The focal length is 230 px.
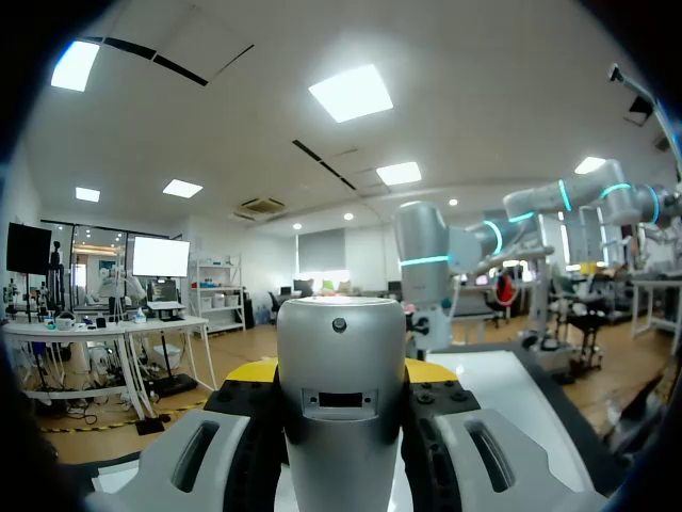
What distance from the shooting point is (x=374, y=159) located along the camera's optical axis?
2.87 meters

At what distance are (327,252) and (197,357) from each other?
12.825 feet

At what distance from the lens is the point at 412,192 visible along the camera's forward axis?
384.1 centimetres

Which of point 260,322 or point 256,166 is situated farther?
point 260,322

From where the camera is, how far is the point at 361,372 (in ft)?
0.23

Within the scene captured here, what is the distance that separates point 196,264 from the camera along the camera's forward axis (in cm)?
388.0

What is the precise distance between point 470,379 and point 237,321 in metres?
5.20

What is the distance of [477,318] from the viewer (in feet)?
4.45

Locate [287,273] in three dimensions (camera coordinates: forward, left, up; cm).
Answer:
(611.0, 163.3, -27.1)

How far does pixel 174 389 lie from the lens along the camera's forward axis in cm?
142.9

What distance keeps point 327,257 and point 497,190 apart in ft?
13.77

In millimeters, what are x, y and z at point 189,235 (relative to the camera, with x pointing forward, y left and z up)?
(3944, 3341, 609)

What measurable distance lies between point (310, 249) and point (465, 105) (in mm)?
4830

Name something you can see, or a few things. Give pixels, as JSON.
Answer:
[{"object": "grey probe", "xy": [342, 394]}]

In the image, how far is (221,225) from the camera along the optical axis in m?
4.63

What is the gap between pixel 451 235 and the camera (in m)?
0.43

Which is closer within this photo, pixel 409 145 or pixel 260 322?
pixel 409 145

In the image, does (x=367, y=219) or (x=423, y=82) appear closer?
(x=423, y=82)
